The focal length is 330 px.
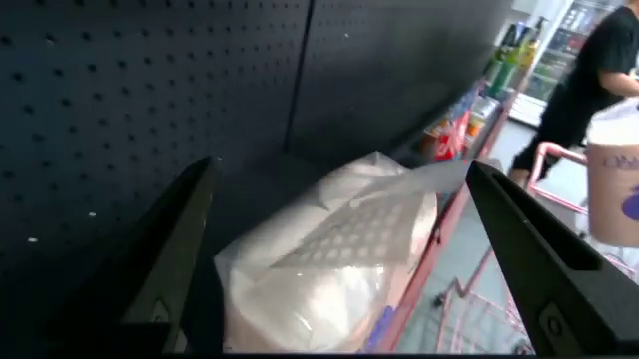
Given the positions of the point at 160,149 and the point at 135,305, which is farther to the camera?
the point at 160,149

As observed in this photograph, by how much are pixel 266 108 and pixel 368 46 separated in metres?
0.327

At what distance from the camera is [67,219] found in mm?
338

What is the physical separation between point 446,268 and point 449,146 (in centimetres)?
143.2

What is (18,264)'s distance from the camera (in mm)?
317

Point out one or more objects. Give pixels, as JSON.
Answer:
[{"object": "pink cart", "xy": [567, 153]}, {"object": "pack", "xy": [339, 260]}]

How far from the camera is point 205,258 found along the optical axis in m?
0.365

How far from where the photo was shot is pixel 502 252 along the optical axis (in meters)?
0.100

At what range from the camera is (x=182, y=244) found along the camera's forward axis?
0.094m

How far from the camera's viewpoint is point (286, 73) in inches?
20.44

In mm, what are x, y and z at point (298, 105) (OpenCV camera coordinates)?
(-33, -140, 582)

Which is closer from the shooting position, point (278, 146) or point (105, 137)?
point (105, 137)

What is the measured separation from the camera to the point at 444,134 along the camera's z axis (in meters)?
0.515

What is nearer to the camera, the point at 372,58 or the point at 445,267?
the point at 372,58

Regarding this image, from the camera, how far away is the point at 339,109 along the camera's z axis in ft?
2.377

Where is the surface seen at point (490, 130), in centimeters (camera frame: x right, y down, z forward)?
(46.1, -14.5, 87.0)

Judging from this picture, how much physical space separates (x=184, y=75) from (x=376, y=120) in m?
0.504

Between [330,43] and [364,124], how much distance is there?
218 mm
